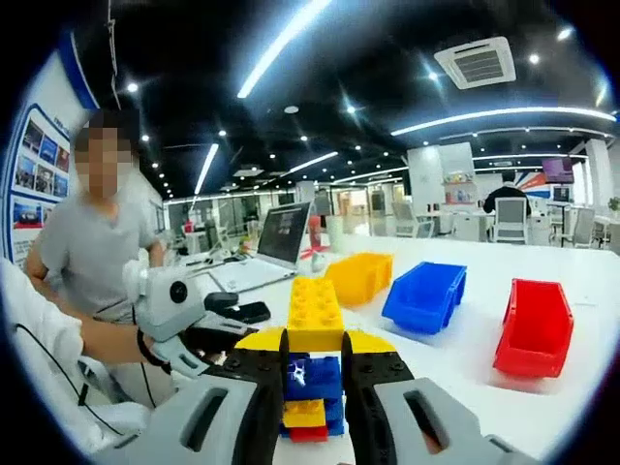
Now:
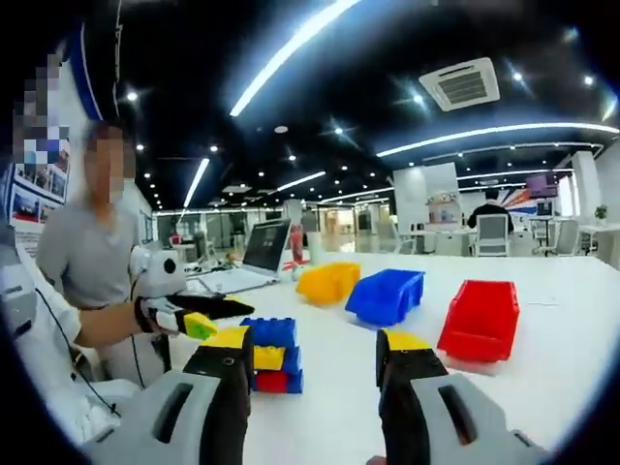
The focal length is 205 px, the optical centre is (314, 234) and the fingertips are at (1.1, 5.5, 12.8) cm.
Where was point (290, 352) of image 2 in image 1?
[332, 401]
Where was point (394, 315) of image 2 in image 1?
[439, 322]
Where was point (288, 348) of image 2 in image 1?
[329, 398]
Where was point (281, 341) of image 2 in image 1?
[323, 392]
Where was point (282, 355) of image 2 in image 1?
[323, 405]
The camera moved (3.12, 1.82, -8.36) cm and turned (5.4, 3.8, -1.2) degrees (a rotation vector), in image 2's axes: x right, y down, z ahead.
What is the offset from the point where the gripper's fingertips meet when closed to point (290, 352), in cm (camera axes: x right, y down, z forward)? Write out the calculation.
Same point in image 1: (332, 401)
Lens distortion: too large to triangulate
Depth by eye ≈ 18.7 cm
Right of the camera ≈ -2.6 cm
Down from the camera ≈ 12.3 cm
From the fingertips = (right, down, depth) - fingertips = (-2.6, 12.3, 18.7) - (1.1, 5.5, 12.8) = (-3.7, 6.8, 5.9) cm
Between the fingers? no
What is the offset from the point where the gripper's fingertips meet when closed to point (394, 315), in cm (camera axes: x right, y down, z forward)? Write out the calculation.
Same point in image 1: (439, 322)
Lens distortion: too large to triangulate
Depth by eye ≈ 32.8 cm
Right of the camera ≈ 14.5 cm
Down from the camera ≈ 14.6 cm
From the fingertips = (right, down, depth) - fingertips = (14.5, 14.6, 32.8) - (1.1, 5.5, 12.8) = (13.4, 9.1, 20.0) cm
Between the fingers? no
